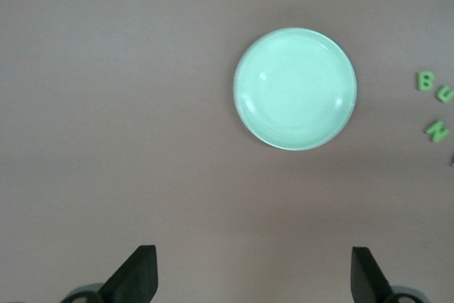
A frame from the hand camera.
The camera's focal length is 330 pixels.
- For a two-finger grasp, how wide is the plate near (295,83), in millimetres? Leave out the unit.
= 203
